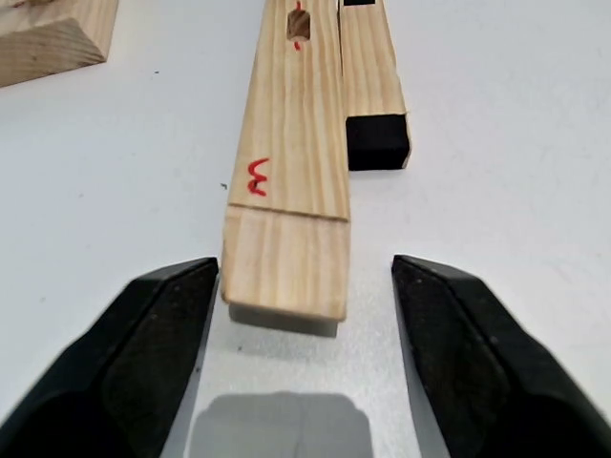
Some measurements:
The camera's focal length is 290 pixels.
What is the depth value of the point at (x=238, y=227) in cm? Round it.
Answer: 9 centimetres, roughly.
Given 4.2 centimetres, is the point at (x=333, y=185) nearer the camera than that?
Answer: No
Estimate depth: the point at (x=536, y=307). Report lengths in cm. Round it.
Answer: The depth is 9 centimetres.
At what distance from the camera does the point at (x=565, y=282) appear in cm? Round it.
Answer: Estimated at 10 centimetres.
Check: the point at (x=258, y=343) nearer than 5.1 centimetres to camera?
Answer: No
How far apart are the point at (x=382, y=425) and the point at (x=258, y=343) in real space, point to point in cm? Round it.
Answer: About 4 centimetres, straight-line.
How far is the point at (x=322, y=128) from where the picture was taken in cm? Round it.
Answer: Close to 10 centimetres.
